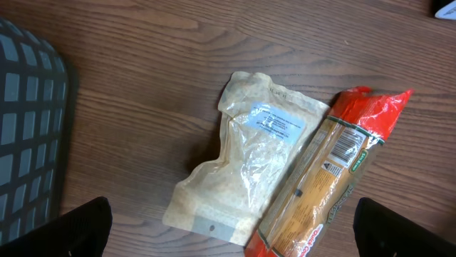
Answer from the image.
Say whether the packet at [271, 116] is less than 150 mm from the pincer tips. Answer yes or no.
No.
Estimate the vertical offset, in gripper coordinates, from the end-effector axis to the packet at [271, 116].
3.9 cm down.
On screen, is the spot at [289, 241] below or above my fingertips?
Below.
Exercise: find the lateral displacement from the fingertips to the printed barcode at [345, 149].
13.8 cm right.
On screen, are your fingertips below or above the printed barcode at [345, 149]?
Below.
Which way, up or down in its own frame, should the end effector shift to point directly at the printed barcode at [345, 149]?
Down.
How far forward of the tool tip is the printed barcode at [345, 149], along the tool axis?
Approx. 16.3 cm.
